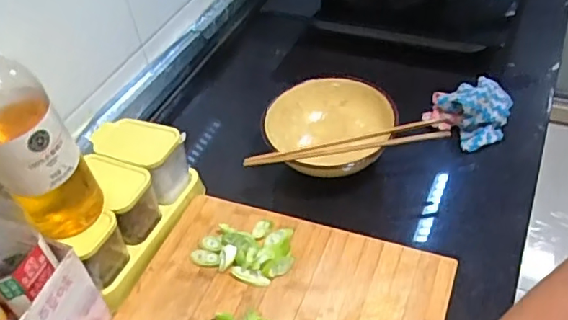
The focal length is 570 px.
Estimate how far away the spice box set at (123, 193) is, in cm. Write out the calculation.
Opposite edges: (103, 123), (126, 296)
Physical size ≈ 21.8 cm
Size in pixels = √((126 - 103)² + (296 - 123)²) = 175 px
Depth = focal length × physical size / size in pixels = 570 × 21.8 / 175 = 71.0 cm
